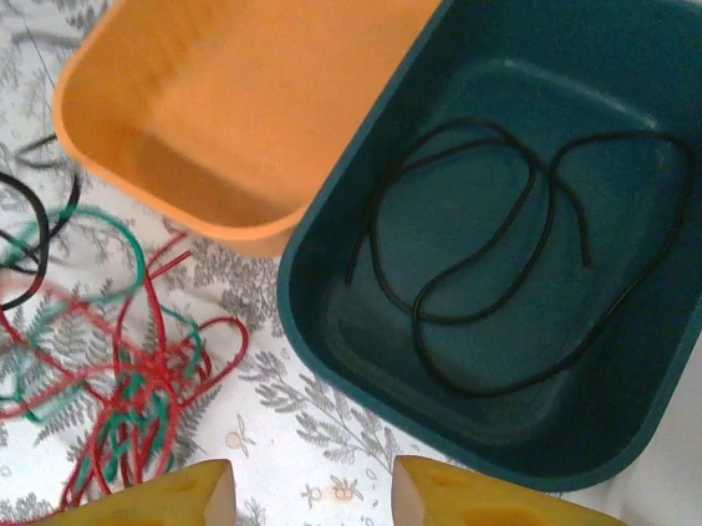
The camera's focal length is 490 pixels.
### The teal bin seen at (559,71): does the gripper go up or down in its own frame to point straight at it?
up

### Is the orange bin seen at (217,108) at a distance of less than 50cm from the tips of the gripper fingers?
yes

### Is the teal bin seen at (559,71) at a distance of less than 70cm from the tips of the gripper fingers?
yes

